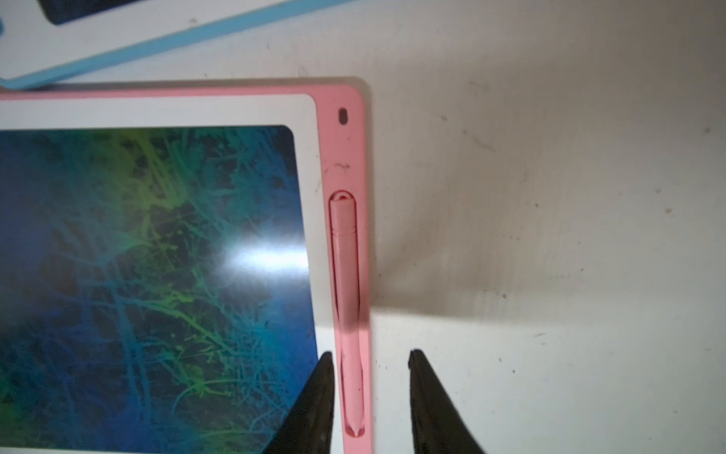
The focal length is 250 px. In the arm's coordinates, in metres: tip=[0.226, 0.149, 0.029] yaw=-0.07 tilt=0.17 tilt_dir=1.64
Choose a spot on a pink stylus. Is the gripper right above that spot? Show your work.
Pink stylus: pixel (341, 201)
Spot straight below the gripper: (367, 332)
Gap right in the picture ~ -0.010 m
Gap up in the picture ~ 0.056 m
Picture right, in the arm's axes = (cos(yaw), sin(yaw)) = (cos(-0.07), sin(-0.07)) = (0.998, -0.070)
Picture up, in the arm's axes = (-sin(yaw), cos(yaw)) = (0.070, 0.998)
Move = gap right * picture right + gap up * picture up = -0.010 * (0.998, -0.070) + 0.056 * (0.070, 0.998) = (-0.006, 0.057) m
Target = tip + move = (0.226, 0.149) + (-0.006, 0.057) = (0.220, 0.206) m
Length of the move = sqrt((-0.006)**2 + 0.057**2) = 0.057 m
Lined up (within 0.02 m)? 0.057 >= 0.02, so no
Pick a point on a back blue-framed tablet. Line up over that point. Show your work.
Back blue-framed tablet: pixel (64, 27)
Spot straight below the gripper: (367, 332)
Gap right in the picture ~ -0.095 m
Gap up in the picture ~ 0.108 m
Picture right, in the arm's axes = (cos(yaw), sin(yaw)) = (cos(-0.07), sin(-0.07)) = (0.998, -0.070)
Picture up, in the arm's axes = (-sin(yaw), cos(yaw)) = (0.070, 0.998)
Move = gap right * picture right + gap up * picture up = -0.095 * (0.998, -0.070) + 0.108 * (0.070, 0.998) = (-0.087, 0.114) m
Target = tip + move = (0.226, 0.149) + (-0.087, 0.114) = (0.139, 0.263) m
Length of the move = sqrt((-0.087)**2 + 0.114**2) = 0.143 m
Lined up before the move (within 0.02 m)? 0.143 >= 0.02, so no
